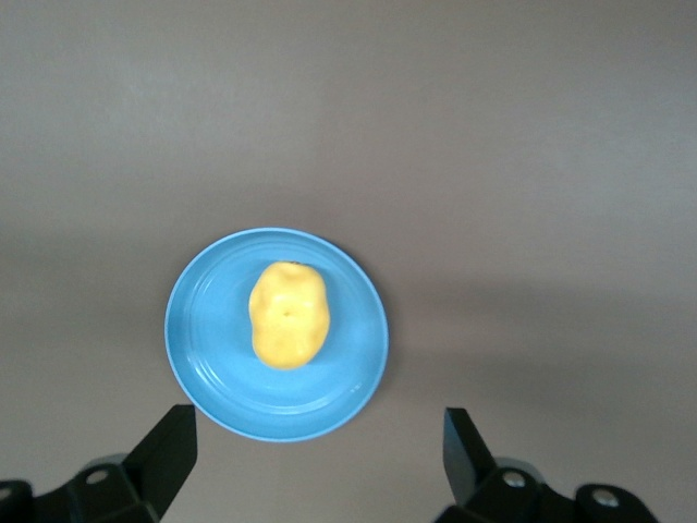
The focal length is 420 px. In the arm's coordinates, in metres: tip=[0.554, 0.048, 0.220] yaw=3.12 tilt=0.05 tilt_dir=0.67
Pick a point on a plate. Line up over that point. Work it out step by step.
Plate: pixel (267, 403)
Where the gripper would land: (346, 293)
Gap right in the picture ~ -0.078 m
Gap up in the picture ~ -0.107 m
Picture right, in the arm's axes = (cos(yaw), sin(yaw)) = (cos(3.12), sin(3.12)) = (-1.000, 0.022)
Picture up, in the arm's axes = (-sin(yaw), cos(yaw)) = (-0.022, -1.000)
Move = gap right * picture right + gap up * picture up = -0.078 * (-1.000, 0.022) + (-0.107) * (-0.022, -1.000) = (0.080, 0.105) m
New position = tip + move = (0.554, 0.048) + (0.080, 0.105) = (0.634, 0.153) m
Distance to move = sqrt(0.080**2 + 0.105**2) = 0.132 m
Lined up already (within 0.02 m)? 0.132 >= 0.02, so no
